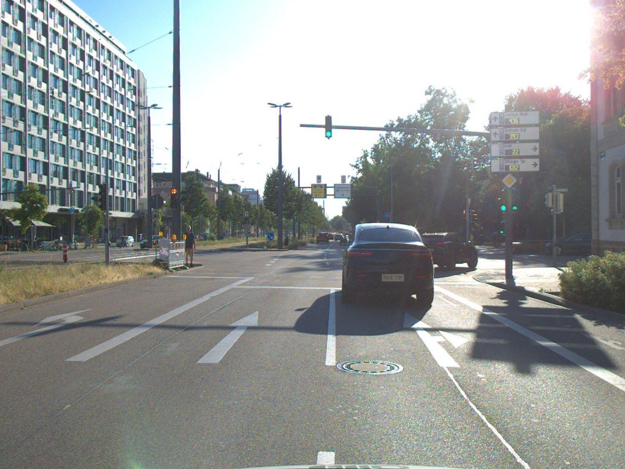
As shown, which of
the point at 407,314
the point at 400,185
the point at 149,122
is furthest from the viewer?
the point at 400,185

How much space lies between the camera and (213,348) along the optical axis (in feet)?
28.1

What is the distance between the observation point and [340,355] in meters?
7.91

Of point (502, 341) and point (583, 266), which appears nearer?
point (502, 341)

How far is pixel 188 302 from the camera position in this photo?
45.6 feet

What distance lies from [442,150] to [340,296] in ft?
209

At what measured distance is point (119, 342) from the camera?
8829mm

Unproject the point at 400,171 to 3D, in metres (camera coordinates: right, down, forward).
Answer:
(10.46, -7.09, 74.51)

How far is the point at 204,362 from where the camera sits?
7.54 m

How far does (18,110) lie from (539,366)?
7822 cm

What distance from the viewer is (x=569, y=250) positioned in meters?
40.2

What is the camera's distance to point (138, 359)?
25.1 feet

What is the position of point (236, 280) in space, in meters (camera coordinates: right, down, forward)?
(-2.38, 1.40, 19.96)

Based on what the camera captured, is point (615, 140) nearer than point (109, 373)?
No

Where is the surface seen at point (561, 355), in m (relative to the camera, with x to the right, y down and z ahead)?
(3.20, 1.48, 8.04)

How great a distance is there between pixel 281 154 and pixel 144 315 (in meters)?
45.8

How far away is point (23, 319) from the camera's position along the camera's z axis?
11002mm

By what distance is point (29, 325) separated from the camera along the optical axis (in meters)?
10.2

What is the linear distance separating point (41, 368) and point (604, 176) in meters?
23.3

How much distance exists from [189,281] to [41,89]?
70.1m

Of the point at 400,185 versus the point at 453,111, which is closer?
the point at 400,185

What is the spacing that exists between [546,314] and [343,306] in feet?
13.1

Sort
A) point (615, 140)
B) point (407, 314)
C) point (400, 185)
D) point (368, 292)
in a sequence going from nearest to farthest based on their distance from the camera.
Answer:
point (407, 314) → point (368, 292) → point (615, 140) → point (400, 185)
